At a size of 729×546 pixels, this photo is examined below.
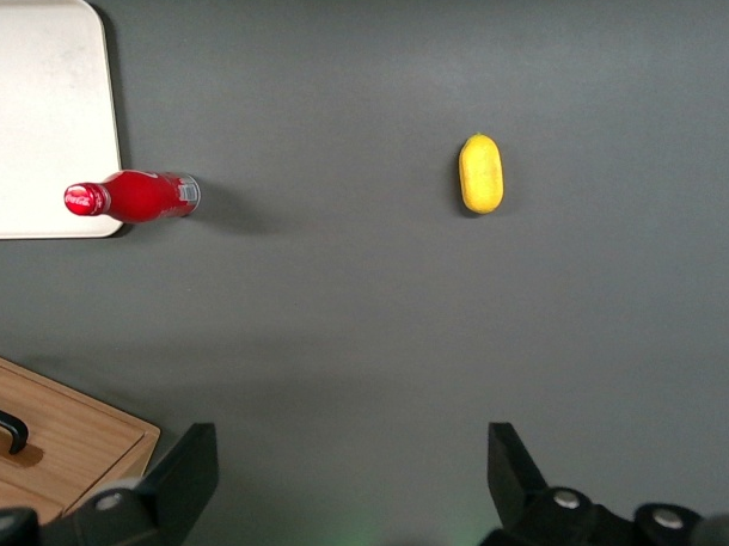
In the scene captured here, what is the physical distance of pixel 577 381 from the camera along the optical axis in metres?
0.583

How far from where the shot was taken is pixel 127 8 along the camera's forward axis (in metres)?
0.522

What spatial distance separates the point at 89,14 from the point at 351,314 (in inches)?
17.97

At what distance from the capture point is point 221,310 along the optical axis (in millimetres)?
580

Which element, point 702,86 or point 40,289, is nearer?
point 702,86

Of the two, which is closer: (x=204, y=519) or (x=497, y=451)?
(x=497, y=451)

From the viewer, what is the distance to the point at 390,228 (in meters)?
0.556

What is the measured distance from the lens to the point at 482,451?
1.984ft

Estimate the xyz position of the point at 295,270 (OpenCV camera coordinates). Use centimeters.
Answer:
(-8.4, -0.3, 56.9)

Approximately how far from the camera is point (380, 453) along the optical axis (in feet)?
1.999

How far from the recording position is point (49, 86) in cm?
53.9

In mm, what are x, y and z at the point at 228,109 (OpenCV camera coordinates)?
(-158, -191, 538)

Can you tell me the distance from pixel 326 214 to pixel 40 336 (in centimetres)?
40.1

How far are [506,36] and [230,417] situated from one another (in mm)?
576

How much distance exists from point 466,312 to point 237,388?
1.018 ft

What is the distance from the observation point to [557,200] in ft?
1.781

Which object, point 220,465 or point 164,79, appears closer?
point 164,79

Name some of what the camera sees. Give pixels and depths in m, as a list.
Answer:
- bottle (132, 196): 0.401 m
